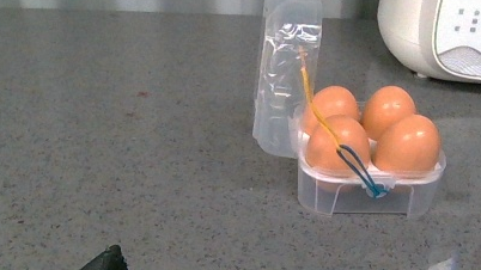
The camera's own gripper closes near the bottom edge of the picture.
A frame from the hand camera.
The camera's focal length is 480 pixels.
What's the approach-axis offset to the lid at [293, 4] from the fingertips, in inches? 7.9 inches
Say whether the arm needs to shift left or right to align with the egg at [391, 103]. Right
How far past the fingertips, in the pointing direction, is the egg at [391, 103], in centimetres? 24.5 centimetres
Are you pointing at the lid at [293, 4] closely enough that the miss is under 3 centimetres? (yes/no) Yes
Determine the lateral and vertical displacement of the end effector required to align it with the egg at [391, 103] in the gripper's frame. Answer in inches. Right 2.9 inches, down 2.6 inches
